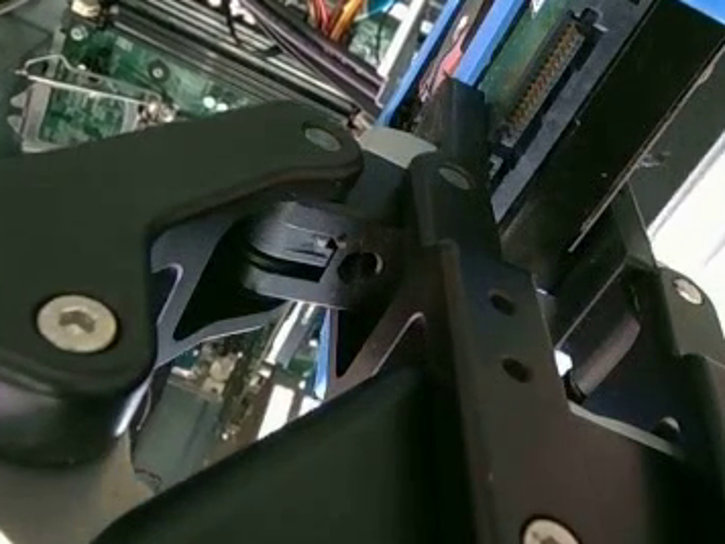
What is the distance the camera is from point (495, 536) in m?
0.063

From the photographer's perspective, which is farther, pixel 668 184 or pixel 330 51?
pixel 330 51

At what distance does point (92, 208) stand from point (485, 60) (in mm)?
87

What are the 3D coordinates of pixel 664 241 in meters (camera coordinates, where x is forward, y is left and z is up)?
(0.463, -0.180, 0.018)

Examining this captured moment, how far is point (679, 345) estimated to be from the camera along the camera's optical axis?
0.346ft

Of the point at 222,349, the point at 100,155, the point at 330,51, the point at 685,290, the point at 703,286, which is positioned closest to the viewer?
the point at 100,155

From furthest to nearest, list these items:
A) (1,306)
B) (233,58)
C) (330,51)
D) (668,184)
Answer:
(233,58) → (330,51) → (668,184) → (1,306)

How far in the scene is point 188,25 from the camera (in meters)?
0.409

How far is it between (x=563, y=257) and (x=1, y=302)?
94 millimetres

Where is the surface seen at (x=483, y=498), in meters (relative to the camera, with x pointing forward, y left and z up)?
(0.066, -0.010, -0.018)

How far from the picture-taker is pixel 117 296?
76mm

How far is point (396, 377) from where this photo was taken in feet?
0.277

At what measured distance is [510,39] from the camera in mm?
141

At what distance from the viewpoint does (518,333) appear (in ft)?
0.285

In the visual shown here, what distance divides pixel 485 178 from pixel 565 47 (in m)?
0.027

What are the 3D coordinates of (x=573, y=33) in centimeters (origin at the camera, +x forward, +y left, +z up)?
(12.6, -3.4, 3.9)

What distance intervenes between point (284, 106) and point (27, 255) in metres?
0.047

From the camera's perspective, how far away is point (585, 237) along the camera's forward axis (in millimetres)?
137

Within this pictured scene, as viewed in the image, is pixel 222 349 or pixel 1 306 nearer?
pixel 1 306

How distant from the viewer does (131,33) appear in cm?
41.7

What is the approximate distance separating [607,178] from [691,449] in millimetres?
56

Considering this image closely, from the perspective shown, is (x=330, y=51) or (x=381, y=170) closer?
(x=381, y=170)
